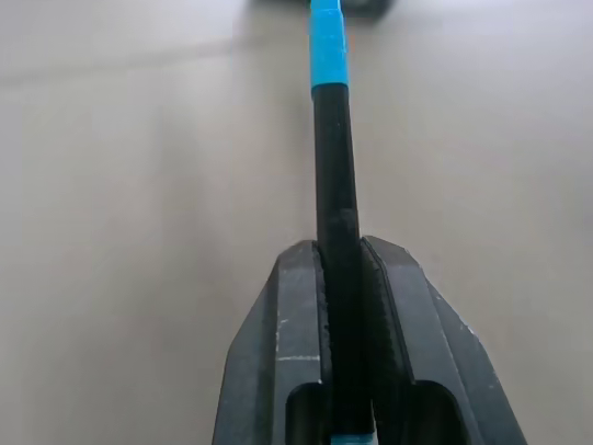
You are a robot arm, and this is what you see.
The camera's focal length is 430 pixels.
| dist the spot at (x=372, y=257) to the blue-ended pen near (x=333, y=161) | 2.6 cm |
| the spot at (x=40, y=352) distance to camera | 11.3 cm |
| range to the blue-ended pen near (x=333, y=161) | 9.7 cm |
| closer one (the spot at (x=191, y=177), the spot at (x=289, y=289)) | The spot at (x=289, y=289) |
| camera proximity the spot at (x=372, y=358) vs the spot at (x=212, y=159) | The spot at (x=372, y=358) |
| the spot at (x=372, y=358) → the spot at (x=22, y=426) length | 8.9 cm |
